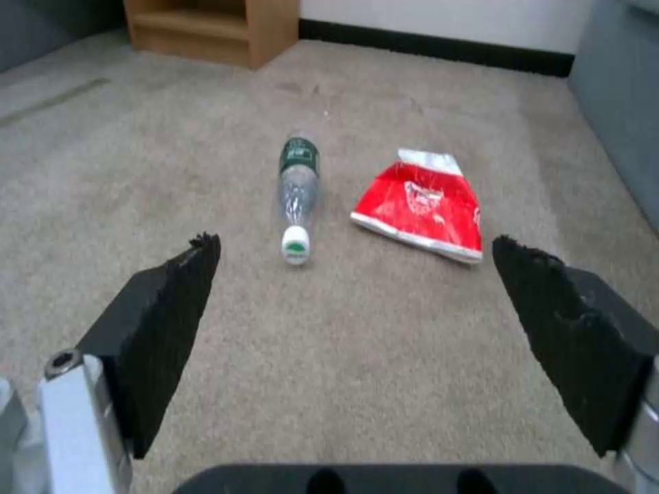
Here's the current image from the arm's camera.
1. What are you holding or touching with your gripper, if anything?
Your gripper is open and isn't holding anything.
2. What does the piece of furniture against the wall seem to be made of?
Wood or wood-look board
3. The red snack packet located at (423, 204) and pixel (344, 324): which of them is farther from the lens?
red snack packet located at (423, 204)
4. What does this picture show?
A clear plastic bottle and a crumpled red and white packet lie on a beige carpet in front of your open gripper, with a wooden piece of furniture and a wall in the background.
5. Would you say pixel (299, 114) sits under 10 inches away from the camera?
no
